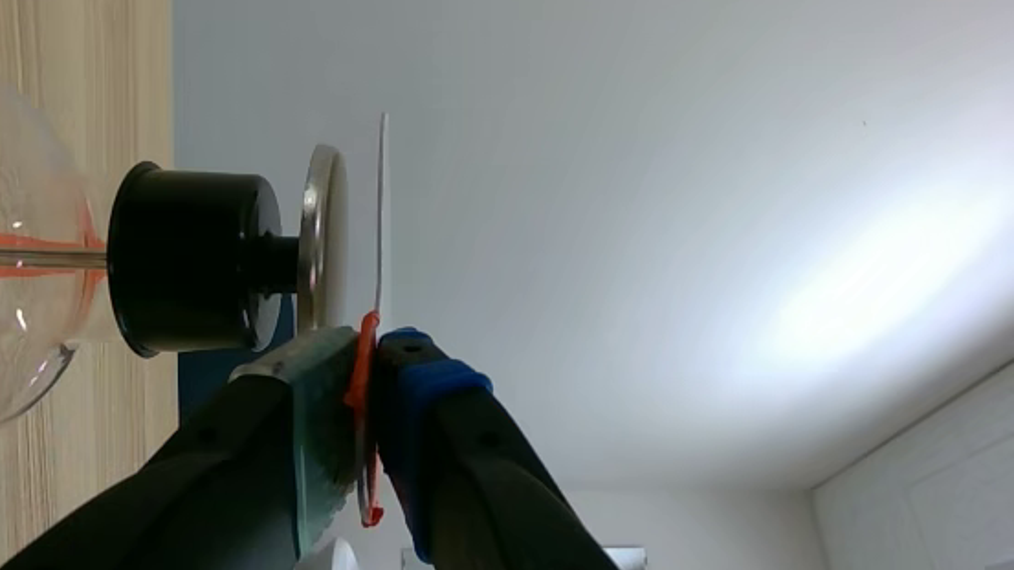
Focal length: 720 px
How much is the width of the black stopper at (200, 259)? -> 3.6 centimetres
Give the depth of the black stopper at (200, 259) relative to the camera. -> 13.7 centimetres
